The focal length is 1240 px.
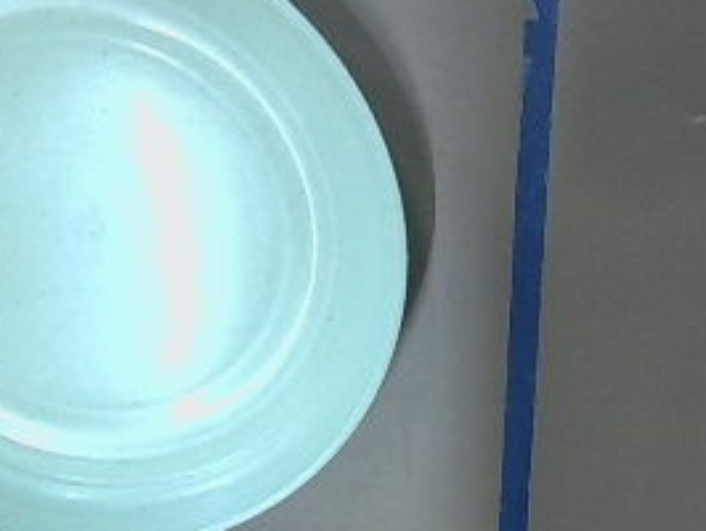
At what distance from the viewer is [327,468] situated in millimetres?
419

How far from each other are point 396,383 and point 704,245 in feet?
0.358

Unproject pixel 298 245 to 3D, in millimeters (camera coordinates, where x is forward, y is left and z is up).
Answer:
(389, 16, 6)

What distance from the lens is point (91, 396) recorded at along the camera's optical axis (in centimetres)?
41.2

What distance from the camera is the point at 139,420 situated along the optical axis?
1.352 feet

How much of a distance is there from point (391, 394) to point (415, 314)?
0.029m

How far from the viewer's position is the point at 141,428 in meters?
0.412

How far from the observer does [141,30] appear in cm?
37.5

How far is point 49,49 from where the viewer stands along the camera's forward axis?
1.249 feet

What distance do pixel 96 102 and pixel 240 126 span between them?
0.042 m

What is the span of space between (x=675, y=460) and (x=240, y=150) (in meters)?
0.175

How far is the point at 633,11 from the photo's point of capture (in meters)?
0.366

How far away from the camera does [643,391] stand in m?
0.400

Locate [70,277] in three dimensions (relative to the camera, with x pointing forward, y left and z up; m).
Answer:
(0.402, 0.087, -0.004)

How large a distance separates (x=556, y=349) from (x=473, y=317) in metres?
0.029

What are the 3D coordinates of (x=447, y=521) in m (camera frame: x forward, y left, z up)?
(0.421, -0.032, -0.088)

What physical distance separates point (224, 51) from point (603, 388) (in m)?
0.159

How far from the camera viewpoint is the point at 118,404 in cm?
41.2
